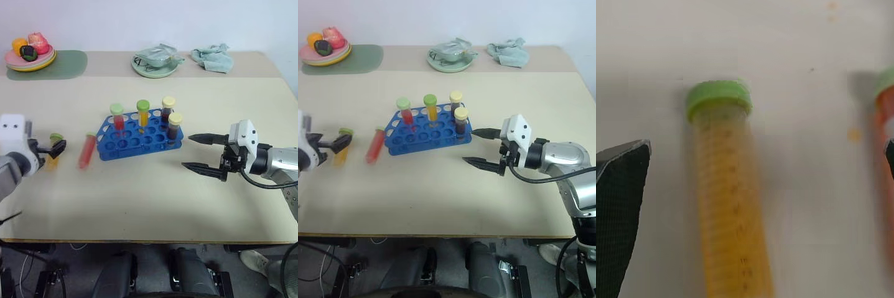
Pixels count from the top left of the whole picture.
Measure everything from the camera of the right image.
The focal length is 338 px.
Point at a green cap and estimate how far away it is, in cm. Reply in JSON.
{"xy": [719, 95], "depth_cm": 16.1}
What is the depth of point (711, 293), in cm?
12.8
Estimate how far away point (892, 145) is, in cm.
9.7
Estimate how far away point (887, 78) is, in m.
0.175
